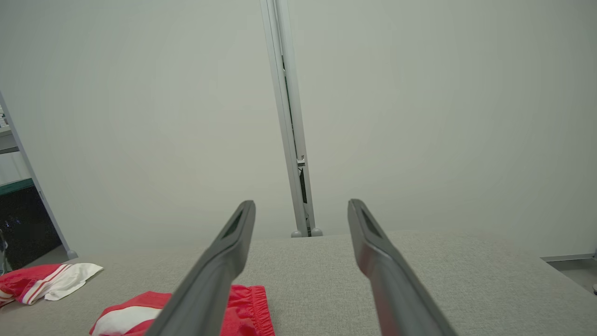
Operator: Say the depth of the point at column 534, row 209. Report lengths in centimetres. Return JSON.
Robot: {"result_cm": 68.1}
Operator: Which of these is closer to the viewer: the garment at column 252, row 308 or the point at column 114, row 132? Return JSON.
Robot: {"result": "garment at column 252, row 308"}
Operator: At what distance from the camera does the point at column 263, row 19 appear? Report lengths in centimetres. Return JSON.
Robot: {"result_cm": 60.4}
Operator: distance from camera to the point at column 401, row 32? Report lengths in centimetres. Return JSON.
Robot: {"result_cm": 59.7}
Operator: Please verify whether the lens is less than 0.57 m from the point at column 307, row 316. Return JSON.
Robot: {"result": true}
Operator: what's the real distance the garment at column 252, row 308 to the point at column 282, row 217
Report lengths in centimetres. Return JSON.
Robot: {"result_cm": 50.7}
